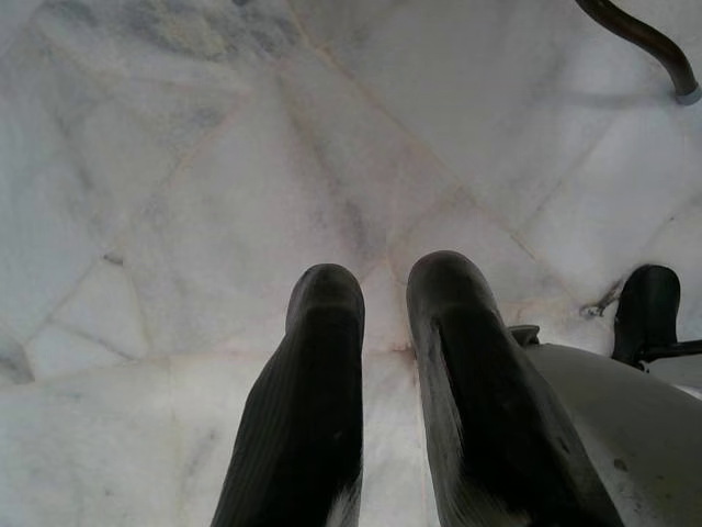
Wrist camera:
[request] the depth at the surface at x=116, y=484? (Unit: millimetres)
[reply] 673 mm
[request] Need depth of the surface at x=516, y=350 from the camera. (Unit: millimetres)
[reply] 69 mm
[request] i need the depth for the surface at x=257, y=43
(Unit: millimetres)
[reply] 617 mm
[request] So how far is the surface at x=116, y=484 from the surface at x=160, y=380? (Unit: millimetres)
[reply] 180 mm
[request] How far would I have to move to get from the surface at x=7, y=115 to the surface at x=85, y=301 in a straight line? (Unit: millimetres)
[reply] 295 mm
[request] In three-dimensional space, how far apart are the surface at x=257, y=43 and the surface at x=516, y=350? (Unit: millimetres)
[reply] 653 mm
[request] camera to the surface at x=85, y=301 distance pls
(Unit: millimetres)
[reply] 658 mm
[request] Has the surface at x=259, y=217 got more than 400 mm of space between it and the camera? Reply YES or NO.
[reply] YES
